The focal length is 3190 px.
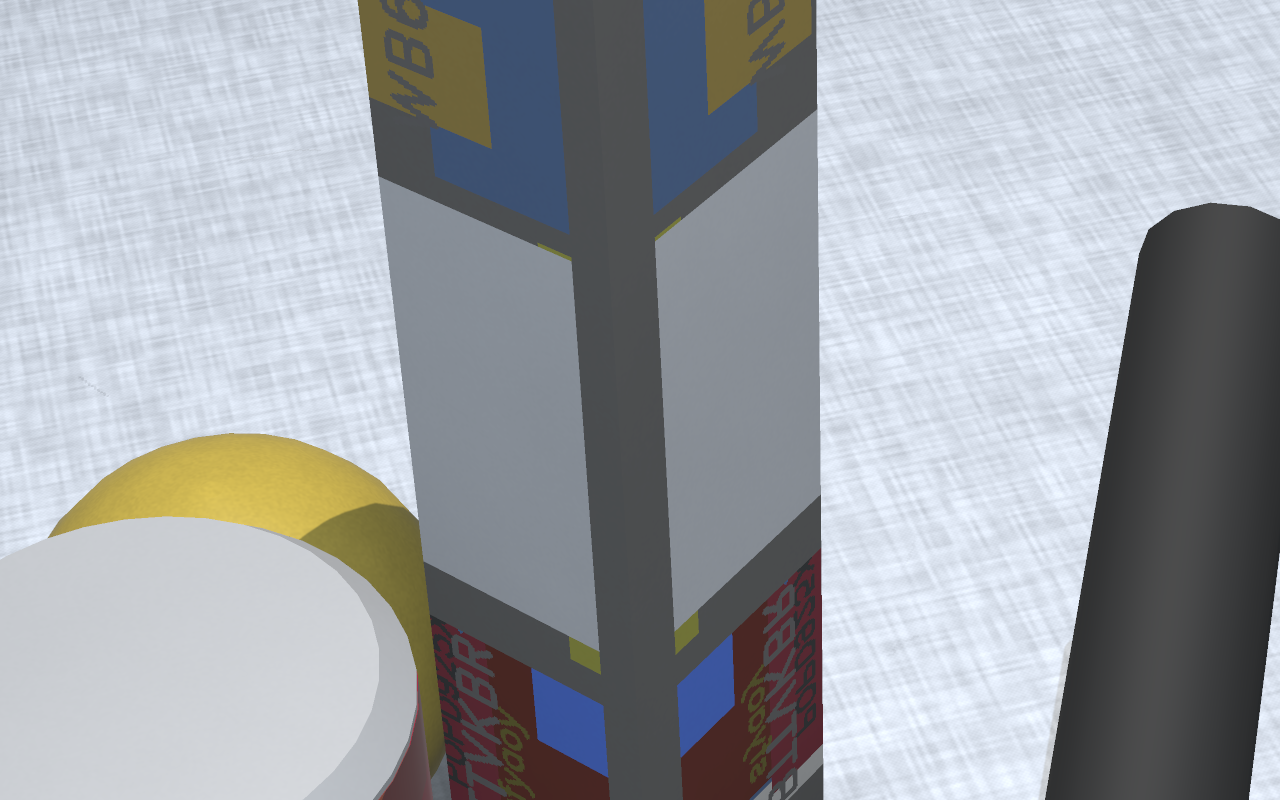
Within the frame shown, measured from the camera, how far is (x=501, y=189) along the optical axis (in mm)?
403

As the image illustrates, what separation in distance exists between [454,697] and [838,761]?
7.8 cm

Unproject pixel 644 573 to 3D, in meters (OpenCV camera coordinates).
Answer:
(0.001, 0.024, 0.435)

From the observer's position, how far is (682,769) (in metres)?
0.467

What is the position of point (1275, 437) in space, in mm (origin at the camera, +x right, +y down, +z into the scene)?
(75, 4, 376)

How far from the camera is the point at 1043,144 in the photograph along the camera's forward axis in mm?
655

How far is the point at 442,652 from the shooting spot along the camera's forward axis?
0.472 meters

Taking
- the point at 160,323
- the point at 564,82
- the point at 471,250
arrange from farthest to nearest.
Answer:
the point at 160,323, the point at 471,250, the point at 564,82

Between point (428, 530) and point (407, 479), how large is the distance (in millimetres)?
127

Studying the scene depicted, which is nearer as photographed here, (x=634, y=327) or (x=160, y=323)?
(x=634, y=327)

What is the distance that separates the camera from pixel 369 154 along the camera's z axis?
663mm

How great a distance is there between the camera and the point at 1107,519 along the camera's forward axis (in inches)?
14.58

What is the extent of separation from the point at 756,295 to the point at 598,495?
0.035 m

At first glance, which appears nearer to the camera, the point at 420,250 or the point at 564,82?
the point at 564,82

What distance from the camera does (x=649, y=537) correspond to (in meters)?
0.432

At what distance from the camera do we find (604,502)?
0.426 m

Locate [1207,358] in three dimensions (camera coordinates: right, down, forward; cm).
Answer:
(6.7, -0.5, 37.8)

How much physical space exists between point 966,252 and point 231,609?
278 millimetres

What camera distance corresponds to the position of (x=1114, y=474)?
0.375 m

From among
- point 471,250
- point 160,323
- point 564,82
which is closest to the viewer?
point 564,82

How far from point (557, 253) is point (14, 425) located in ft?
0.738

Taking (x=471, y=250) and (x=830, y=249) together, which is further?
(x=830, y=249)

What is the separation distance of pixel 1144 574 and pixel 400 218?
0.116 meters
